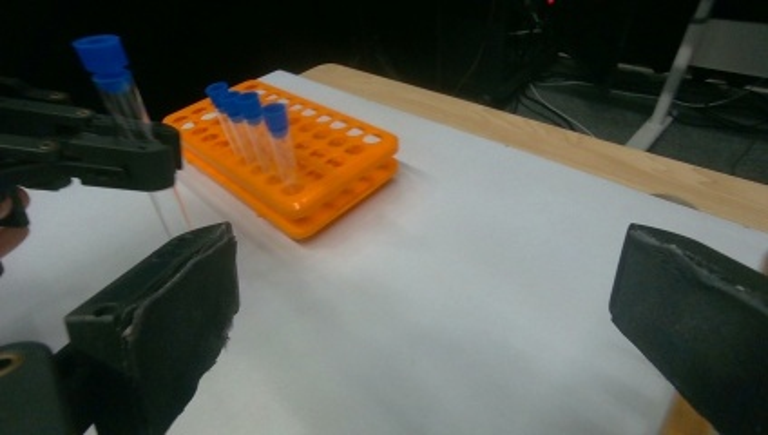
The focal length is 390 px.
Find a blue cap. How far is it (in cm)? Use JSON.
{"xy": [100, 48], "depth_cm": 15.5}
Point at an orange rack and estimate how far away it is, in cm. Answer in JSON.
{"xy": [345, 149], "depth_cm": 34.0}
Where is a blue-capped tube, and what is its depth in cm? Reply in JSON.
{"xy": [276, 111], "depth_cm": 26.1}
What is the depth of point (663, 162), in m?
0.391
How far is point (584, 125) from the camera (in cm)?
156.1
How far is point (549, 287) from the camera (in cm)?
27.2
